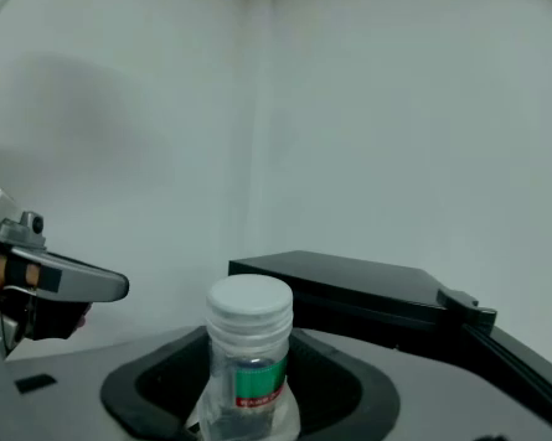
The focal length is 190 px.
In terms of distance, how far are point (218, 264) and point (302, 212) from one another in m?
0.39

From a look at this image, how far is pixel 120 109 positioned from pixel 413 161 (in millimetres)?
832

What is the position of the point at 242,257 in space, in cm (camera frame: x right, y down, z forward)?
(-12.4, 13.6, 68.0)

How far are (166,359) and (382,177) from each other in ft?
1.99

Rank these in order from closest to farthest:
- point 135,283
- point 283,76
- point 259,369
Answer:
point 259,369 < point 135,283 < point 283,76

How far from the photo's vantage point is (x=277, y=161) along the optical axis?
685 millimetres

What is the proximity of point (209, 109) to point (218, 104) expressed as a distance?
0.218ft

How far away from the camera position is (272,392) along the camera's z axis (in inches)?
2.80

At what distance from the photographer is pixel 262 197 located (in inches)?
27.79

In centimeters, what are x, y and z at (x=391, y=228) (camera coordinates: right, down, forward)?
(32.6, 1.7, 49.8)

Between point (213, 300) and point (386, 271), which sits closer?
point (213, 300)

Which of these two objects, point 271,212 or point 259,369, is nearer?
point 259,369

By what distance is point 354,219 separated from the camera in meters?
0.55

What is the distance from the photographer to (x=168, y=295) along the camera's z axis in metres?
0.55

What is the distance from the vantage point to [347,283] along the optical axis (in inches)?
10.17

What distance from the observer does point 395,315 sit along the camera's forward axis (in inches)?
7.77

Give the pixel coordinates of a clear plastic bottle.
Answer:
(249, 388)

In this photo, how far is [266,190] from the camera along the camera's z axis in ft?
2.30
